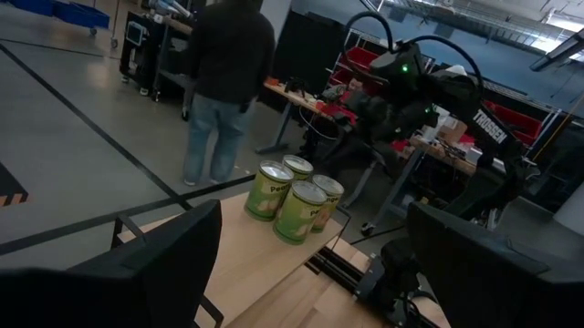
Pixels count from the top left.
Query: So is the green cans near (294,198) further from the camera than 1 meter, would you say? Return a boolean.
Result: false
Query: So is point (435,154) further from the camera than 5 meters, would you say? Return a boolean.
Result: false
Query: So is point (128,165) further from the camera than 2 meters, would you say? Return a boolean.
Result: true
Query: So is the person near (224,83) further from the camera than 3.5 meters, would you say? Return a boolean.
Result: false
Query: So is point (291,175) further from the camera than 0.4 meters, would you say? Return a boolean.
Result: true
Query: So is point (134,89) further from the camera than 6 meters, would you say? Return a boolean.
Result: false
Query: How far is point (112,40) from where the picture was taken? Tell me briefly.
Result: In this image, the depth of point (112,40) is roughly 4.83 meters.
Query: Point (286,51) or point (129,166), farther from camera? Tell me briefly.
Result: Of the pair point (286,51) and point (129,166), the one farther out is point (286,51).
